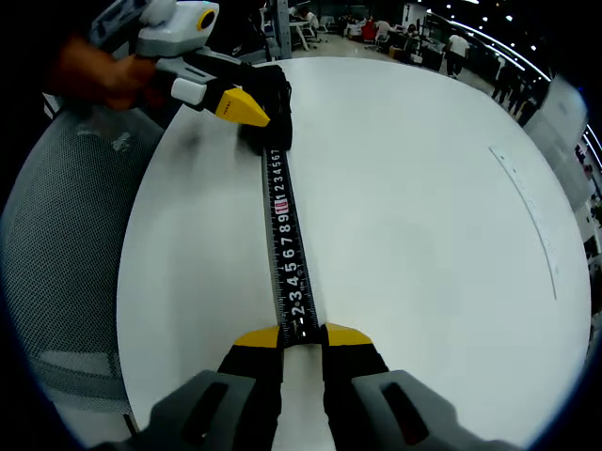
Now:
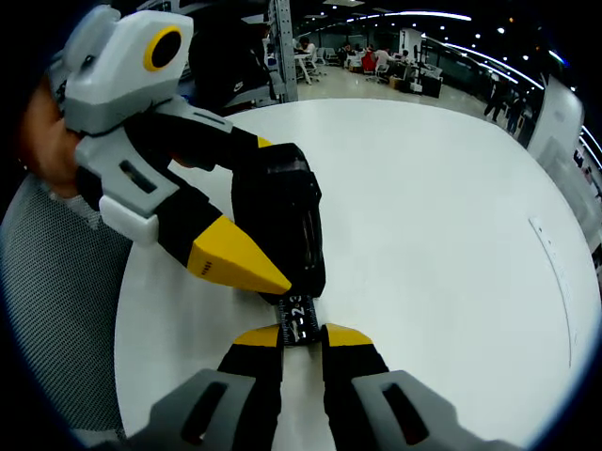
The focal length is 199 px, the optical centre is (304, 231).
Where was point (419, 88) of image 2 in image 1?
[420, 60]
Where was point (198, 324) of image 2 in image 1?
[206, 177]
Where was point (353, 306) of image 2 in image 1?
[312, 156]
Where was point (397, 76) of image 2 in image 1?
[397, 46]
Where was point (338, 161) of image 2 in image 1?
[313, 92]
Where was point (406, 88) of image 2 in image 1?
[406, 59]
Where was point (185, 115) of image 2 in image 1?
[211, 55]
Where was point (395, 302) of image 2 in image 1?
[343, 156]
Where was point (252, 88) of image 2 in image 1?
[249, 52]
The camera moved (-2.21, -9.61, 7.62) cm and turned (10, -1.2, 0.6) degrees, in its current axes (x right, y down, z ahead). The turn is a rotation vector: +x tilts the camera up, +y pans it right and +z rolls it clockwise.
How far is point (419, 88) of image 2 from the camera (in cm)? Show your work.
In image 1: (420, 60)
Lens distortion: too large to triangulate
Depth ≈ 268.5 cm
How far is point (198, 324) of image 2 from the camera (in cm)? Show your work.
In image 1: (206, 177)
Lens distortion: too large to triangulate
Depth ≈ 12.6 cm
